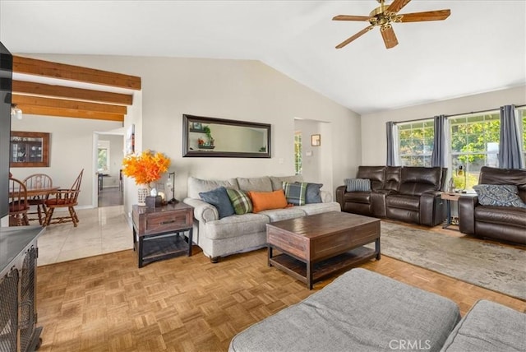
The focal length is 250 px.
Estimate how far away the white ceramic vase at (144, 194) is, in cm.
321.9
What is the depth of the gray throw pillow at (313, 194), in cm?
392.8
